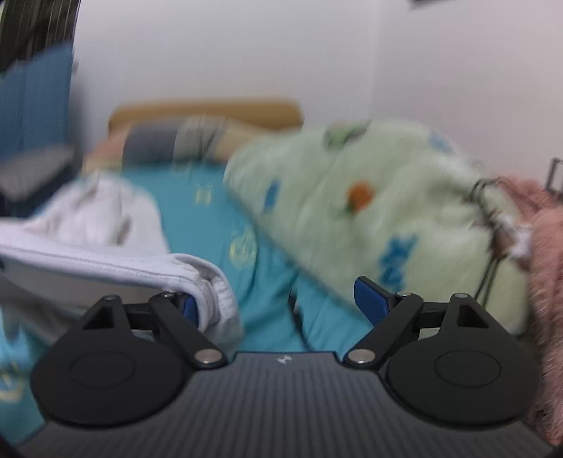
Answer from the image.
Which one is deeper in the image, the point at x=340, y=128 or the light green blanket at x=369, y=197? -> The point at x=340, y=128
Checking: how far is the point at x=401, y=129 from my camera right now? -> Approximately 35.8 cm
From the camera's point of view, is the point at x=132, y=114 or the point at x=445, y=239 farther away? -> The point at x=132, y=114
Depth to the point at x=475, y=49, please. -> Approximately 49.4 cm
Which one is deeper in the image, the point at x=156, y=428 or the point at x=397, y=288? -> The point at x=397, y=288
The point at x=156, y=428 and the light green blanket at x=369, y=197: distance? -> Approximately 31.1 cm
